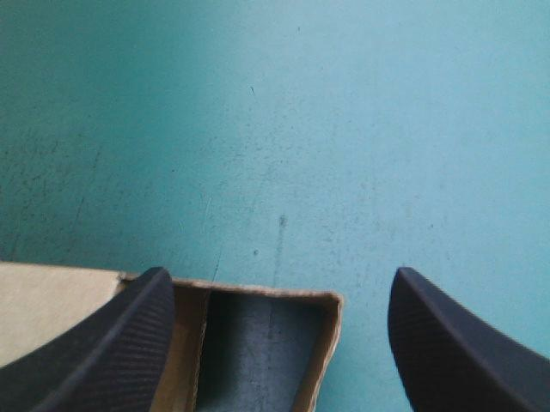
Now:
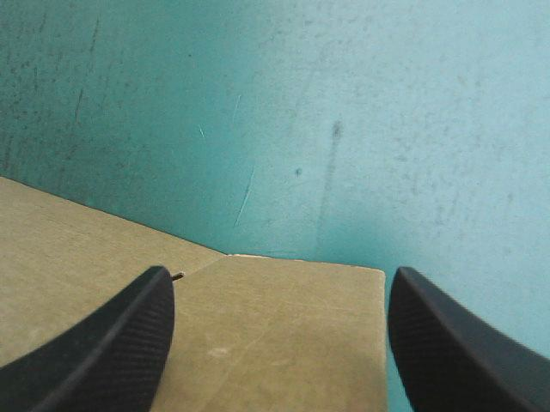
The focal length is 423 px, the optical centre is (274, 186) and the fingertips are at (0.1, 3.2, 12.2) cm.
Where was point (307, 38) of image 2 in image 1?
[258, 159]
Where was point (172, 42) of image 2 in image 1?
[158, 162]
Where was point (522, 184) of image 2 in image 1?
[410, 255]
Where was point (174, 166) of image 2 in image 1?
[157, 252]
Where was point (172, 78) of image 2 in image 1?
[158, 187]
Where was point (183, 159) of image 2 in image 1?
[165, 247]
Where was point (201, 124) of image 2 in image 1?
[180, 220]
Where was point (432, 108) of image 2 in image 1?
[346, 205]
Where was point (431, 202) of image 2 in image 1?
[352, 270]
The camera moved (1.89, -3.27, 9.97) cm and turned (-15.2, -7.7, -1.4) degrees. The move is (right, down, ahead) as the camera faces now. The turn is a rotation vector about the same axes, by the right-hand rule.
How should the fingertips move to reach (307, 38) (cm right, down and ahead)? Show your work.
In image 1: (258, 159)
Lens distortion: small, but the parallax is too slight for a reliable depth
Depth ≈ 29.2 cm
Right of the camera = (x − centre x) × depth / focal length = (307 − 274) × 29.2 / 423 = 2.3 cm
Down from the camera = (y − centre y) × depth / focal length = (38 − 186) × 29.2 / 423 = -10.2 cm
Offset = (right, down, depth) − fingertips = (2.3, -10.2, 29.2) − (0.1, 3.2, 12.2) = (2.2, -13.4, 17.0) cm
Would the fingertips close on that exact spot? no
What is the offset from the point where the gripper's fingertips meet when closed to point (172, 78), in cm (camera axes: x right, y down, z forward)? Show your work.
In image 1: (158, 187)
Lens distortion: small
Corrected for the turn = (158, 187) rotated by (15.2, 7.7, 1.4) degrees = (216, 71)
Shift in x = 216 − 172 = 44 px
Pixels from centre = 216 − 274 = -58 px
Depth = (focal length × move right − pixels from centre × move ahead) / shift = (423 × 1.89 − (-58) × 9.97) / 44 = (799.47 − (-578.26)) / 44 = 1377.73 / 44 = 31.3 cm
Right of the camera = (x − centre x) × depth / focal length = (172 − 274) × 31.3 / 423 = -7.5 cm
Down from the camera = (y − centre y) × depth / focal length = (78 − 186) × 31.3 / 423 = -8.0 cm
Offset = (right, down, depth) − fingertips = (-7.5, -8.0, 31.3) − (0.1, 3.2, 12.2) = (-7.6, -11.2, 19.1) cm
Would the fingertips close on that exact spot? no
